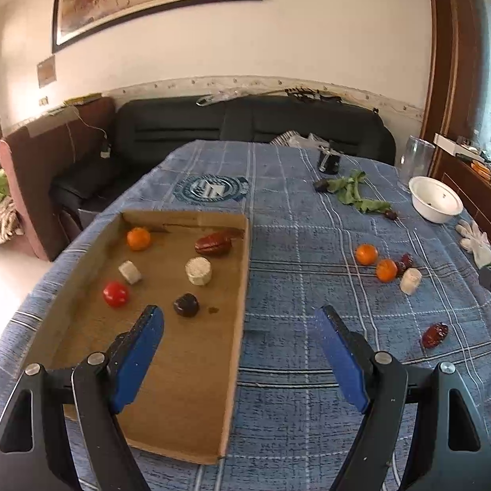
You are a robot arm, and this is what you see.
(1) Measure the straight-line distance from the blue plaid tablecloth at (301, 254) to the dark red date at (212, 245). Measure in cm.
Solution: 12.6cm
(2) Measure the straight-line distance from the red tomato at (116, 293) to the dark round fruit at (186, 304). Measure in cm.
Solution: 8.1cm
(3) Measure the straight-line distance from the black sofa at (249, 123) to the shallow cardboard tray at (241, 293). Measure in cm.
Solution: 126.6cm
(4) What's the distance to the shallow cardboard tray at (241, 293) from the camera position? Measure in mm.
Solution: 242mm
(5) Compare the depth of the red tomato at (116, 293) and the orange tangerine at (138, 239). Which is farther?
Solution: the orange tangerine
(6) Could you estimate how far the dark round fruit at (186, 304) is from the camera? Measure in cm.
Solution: 24.0cm
